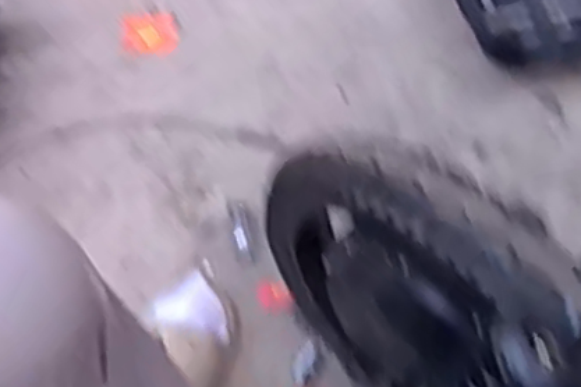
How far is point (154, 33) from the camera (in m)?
1.066
